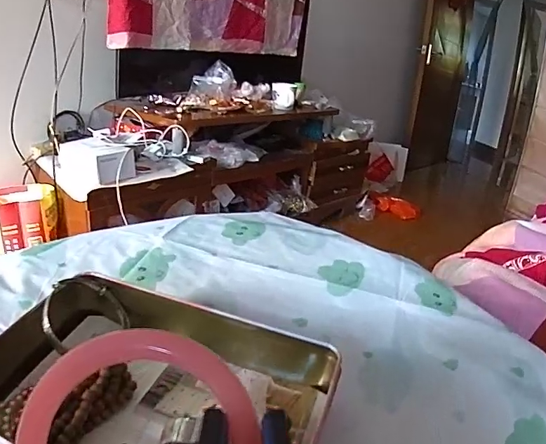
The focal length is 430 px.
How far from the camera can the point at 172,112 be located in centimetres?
137.3

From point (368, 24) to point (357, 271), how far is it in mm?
2379

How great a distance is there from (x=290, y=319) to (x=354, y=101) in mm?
2391

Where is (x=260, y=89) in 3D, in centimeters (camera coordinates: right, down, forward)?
(-4.0, -50.7, 158.6)

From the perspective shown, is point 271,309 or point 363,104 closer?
point 271,309

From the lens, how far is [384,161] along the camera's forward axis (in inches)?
106.18

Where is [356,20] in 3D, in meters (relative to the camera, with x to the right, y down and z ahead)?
(0.488, -1.187, 2.284)

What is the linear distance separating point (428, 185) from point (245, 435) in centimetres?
320.3

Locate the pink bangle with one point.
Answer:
(85, 396)

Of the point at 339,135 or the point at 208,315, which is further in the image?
the point at 339,135

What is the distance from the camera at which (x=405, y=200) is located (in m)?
2.456

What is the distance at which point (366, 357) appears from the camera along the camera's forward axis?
1.026 feet

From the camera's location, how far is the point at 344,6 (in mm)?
2173

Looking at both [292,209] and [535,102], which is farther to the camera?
[535,102]

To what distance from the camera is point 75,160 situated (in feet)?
3.682

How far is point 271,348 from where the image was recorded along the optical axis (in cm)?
27.1

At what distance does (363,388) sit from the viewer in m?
0.282

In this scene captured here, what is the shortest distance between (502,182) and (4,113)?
12.712 ft
